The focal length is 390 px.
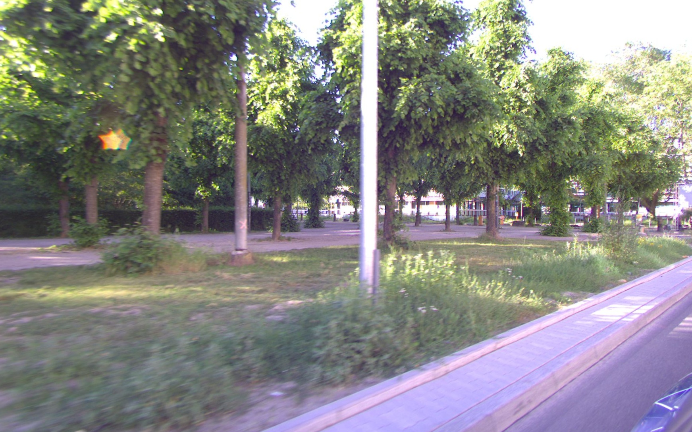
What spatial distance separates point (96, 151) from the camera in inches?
510

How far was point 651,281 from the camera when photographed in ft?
23.9

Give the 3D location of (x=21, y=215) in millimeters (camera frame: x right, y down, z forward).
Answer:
(-17269, -38, 21212)

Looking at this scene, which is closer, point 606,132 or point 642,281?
point 642,281

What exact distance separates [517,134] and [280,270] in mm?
10298

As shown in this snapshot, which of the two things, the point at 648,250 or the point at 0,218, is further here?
the point at 0,218

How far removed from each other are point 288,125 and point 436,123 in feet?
24.5

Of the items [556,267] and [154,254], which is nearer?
[556,267]

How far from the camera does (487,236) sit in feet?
54.0

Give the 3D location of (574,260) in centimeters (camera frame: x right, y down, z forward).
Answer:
(477, 90, 819)

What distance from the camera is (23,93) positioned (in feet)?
41.1

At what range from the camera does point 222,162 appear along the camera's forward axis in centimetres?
2151

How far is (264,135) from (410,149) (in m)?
6.23

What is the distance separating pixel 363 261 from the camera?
395 inches

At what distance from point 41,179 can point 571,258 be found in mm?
22343

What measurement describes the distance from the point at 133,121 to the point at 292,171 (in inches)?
400

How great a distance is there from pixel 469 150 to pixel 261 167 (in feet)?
28.2

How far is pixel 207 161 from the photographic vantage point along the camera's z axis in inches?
814

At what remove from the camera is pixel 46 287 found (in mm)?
6618

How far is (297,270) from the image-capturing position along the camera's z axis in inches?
332

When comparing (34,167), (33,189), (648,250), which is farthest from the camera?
(33,189)

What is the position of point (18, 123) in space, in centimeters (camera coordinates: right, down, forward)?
(-864, -234, 1048)

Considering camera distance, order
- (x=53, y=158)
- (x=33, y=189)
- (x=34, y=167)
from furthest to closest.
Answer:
(x=33, y=189), (x=34, y=167), (x=53, y=158)
